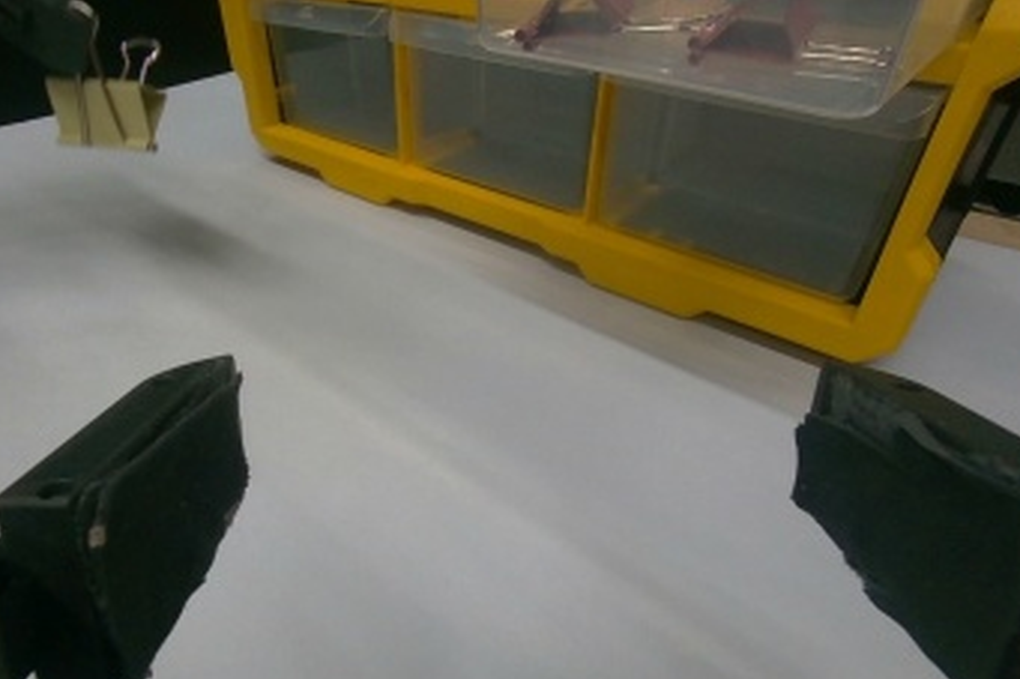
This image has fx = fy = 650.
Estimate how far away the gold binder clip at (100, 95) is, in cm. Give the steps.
Actual span ≈ 5.0 cm
Edge pixels: (49, 95), (163, 95)
Span in the image = 163 - 49 = 114 px
Distance from the camera = focal length × actual span / span in the image = 650 × 5.0 / 114 = 28.5 cm
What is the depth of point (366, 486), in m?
0.215
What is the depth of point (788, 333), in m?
0.259
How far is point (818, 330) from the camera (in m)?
0.250
